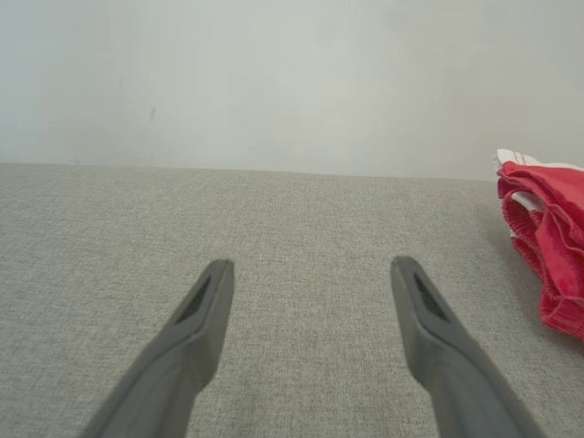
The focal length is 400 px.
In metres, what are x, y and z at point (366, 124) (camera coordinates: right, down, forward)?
(0.096, -0.122, 0.505)

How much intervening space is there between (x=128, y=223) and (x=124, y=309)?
0.278ft

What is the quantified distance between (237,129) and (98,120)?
0.584ft

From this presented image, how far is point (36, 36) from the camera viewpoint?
0.48 metres

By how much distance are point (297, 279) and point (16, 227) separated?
187 mm

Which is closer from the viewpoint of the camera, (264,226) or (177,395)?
(177,395)

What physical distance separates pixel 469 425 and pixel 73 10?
554 mm

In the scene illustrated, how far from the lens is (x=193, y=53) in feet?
1.56

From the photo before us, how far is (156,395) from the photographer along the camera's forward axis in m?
0.07

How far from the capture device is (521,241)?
0.25m

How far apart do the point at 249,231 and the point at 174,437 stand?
194 millimetres

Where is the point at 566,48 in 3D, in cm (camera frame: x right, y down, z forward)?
(32.5, -20.3, 44.0)

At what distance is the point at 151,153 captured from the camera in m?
0.55

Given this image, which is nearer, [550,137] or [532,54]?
[532,54]

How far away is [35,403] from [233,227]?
14.1 centimetres

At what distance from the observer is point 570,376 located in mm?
169

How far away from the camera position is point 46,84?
0.51 metres

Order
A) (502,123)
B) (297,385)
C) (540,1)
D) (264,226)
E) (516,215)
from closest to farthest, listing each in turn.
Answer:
(297,385) → (516,215) → (264,226) → (540,1) → (502,123)

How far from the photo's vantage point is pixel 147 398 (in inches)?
2.71

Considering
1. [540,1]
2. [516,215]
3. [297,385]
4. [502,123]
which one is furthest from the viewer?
[502,123]

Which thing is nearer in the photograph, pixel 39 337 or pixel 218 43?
pixel 39 337

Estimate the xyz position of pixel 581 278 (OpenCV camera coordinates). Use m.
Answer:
(0.130, 0.027, 0.167)

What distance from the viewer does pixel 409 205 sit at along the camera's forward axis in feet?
0.99
